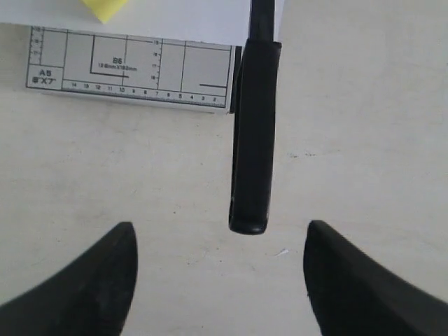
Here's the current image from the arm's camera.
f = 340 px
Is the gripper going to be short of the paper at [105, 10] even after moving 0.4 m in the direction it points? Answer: No
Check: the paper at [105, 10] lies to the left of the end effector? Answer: Yes
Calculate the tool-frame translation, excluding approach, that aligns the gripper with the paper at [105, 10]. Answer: 0.092 m to the left / 0.082 m up
